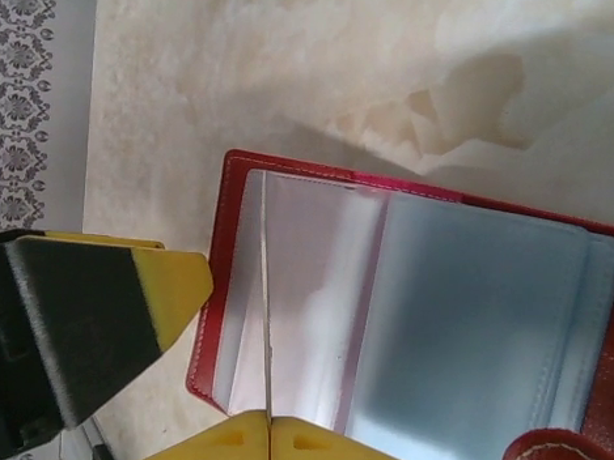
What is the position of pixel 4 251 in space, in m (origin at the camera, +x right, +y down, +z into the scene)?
(-0.088, 0.006, 0.143)

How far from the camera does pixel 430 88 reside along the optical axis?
0.161 m

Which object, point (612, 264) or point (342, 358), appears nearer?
point (612, 264)

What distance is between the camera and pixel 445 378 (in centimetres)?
13.4

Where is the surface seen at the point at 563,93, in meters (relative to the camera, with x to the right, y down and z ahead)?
(0.061, -0.032, 0.127)

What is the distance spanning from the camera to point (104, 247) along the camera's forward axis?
15.2cm

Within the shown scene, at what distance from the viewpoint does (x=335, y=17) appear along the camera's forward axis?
0.660 ft

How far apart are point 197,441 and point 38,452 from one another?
0.702 m

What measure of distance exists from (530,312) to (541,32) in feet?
0.228

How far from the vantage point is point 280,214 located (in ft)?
0.609

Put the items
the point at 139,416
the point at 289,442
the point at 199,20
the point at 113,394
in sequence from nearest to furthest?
1. the point at 289,442
2. the point at 113,394
3. the point at 199,20
4. the point at 139,416

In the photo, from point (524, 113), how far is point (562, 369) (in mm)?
63

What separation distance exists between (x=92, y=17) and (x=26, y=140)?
0.555 feet

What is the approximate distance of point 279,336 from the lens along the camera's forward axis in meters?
0.191

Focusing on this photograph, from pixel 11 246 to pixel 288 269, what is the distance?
0.090 m

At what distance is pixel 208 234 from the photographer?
29.0 centimetres

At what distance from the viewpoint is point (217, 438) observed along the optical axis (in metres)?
0.078

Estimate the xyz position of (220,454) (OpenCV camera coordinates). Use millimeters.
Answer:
(-13, 33, 73)

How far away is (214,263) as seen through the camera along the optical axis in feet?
0.675

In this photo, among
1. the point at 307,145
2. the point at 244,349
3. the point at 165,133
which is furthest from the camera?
the point at 165,133

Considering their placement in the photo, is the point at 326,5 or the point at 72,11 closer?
the point at 326,5

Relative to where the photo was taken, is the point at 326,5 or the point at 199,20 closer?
the point at 326,5

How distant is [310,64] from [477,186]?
0.324 ft
